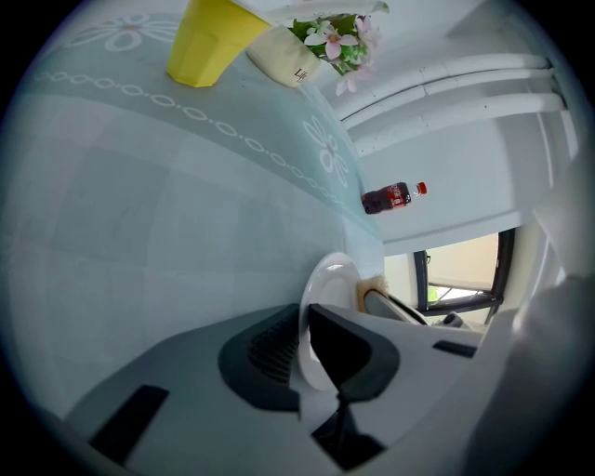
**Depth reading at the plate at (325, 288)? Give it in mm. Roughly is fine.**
145 mm.

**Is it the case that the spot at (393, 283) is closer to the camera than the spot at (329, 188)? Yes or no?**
No.

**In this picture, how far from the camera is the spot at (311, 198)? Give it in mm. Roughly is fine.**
159 mm.

